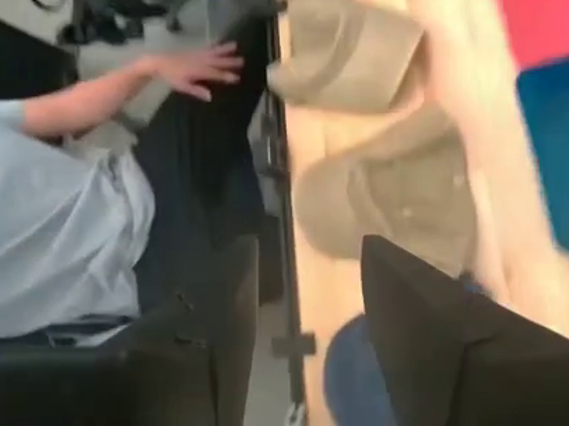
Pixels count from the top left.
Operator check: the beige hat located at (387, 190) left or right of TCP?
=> Measured against the claw, the beige hat located at (387, 190) lies right.
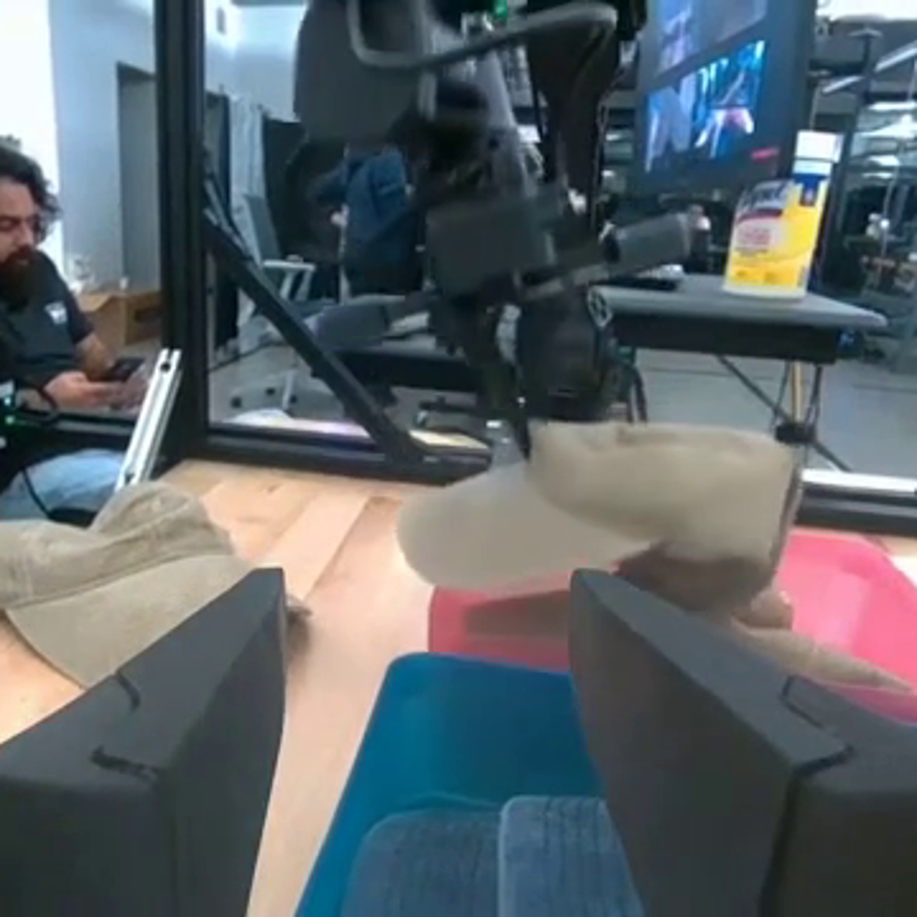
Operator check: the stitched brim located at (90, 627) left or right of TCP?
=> Measured against the claw, the stitched brim located at (90, 627) lies left.
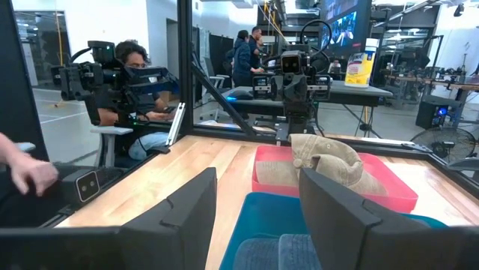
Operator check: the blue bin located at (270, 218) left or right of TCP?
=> Measured against the claw, the blue bin located at (270, 218) lies right.
